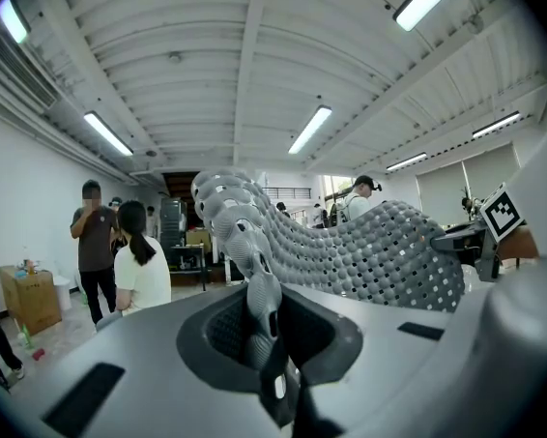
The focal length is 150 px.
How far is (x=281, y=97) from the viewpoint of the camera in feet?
5.228

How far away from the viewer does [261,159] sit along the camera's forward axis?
3.408m

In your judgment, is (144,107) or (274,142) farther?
(274,142)

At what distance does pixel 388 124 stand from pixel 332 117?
116.6 centimetres

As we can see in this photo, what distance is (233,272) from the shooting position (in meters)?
2.684

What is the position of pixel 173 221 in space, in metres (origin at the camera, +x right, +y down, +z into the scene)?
(-2.358, 0.087, 3.021)

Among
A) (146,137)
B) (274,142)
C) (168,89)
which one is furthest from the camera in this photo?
(274,142)

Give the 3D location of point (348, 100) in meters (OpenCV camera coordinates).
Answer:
(1.095, -1.673, 1.606)

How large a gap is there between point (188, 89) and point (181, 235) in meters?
2.966

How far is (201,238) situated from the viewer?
297.7 cm

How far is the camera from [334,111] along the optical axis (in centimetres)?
186.6

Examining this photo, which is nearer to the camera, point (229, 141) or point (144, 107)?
point (144, 107)

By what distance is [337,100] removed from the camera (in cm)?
162.5

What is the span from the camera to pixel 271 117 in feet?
6.530

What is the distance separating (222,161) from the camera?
10.208 ft

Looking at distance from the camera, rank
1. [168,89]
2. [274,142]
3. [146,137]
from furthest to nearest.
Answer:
[274,142] > [146,137] > [168,89]

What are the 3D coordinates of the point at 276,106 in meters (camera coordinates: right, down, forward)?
(0.069, -1.605, 1.774)

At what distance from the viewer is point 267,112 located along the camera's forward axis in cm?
188.3

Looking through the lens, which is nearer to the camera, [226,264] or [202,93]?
[202,93]

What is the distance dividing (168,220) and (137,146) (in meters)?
1.778

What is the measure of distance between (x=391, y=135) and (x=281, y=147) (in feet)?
7.888

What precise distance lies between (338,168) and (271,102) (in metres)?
3.049

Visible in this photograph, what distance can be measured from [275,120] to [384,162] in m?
3.408
